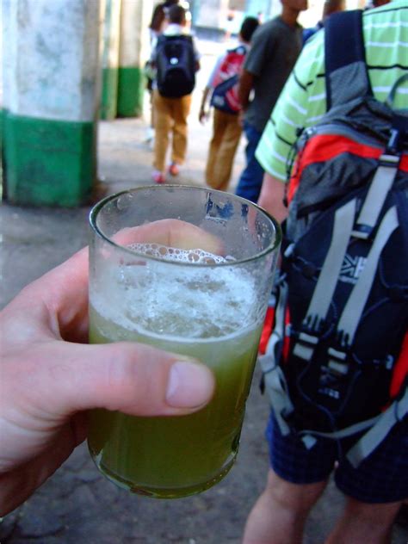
Q: How far is point (x=221, y=332) located from point (x=407, y=293), in centimeters?
A: 13.6
Q: How much is the distance from the glass cup at (x=181, y=312) to point (x=65, y=312), in centimeters?
A: 7.0
Q: What is the depth value of the glass cup, in centimeters?
A: 27.8
Q: Is point (x=133, y=348) nearer to the point the photo was taken from than point (x=65, y=312)?
A: Yes
